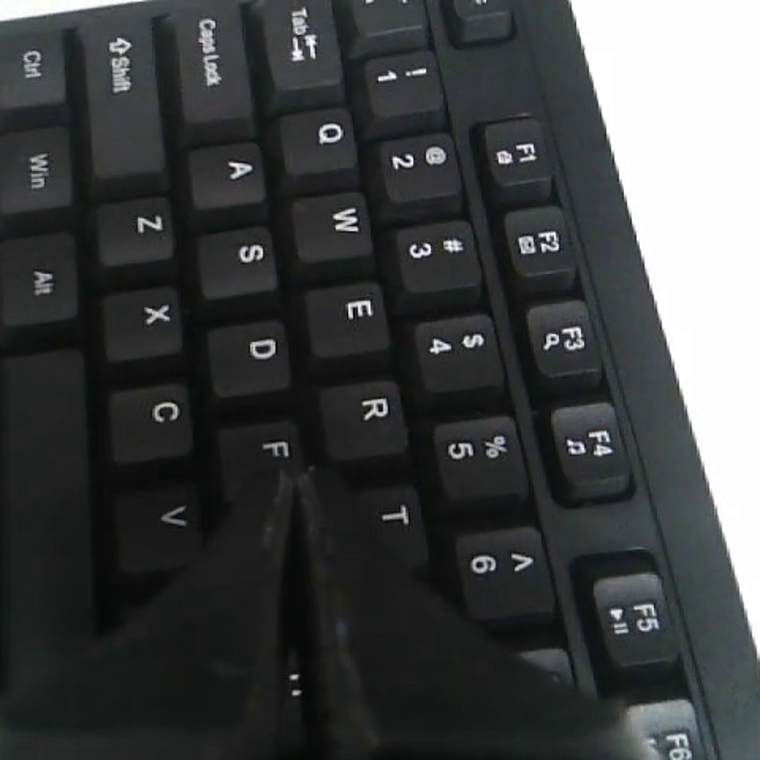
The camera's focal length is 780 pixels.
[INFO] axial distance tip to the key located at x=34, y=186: 57 mm
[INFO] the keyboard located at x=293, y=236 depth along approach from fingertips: 46 mm
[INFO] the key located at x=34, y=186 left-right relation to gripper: left
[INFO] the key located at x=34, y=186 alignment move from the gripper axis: 51 mm left; 49 mm up
